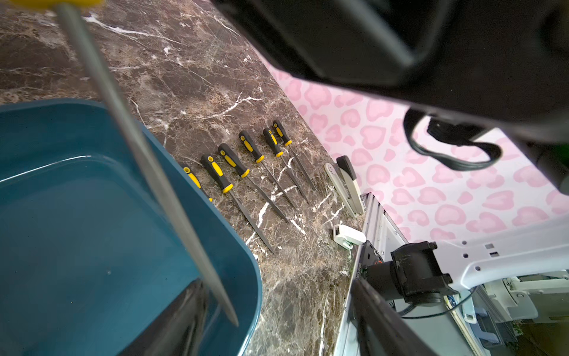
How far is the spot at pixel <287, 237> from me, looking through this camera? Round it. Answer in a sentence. The range from the camera to the spot at pixel <287, 237> is 13 in.
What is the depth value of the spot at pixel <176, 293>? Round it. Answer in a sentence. Looking through the camera, the spot at pixel <176, 293> is about 8 in away.
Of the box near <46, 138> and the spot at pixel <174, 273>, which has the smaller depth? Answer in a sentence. Between the box near <46, 138> and the spot at pixel <174, 273>, the lens is nearest to the box near <46, 138>.
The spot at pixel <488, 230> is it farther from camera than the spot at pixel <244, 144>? Yes
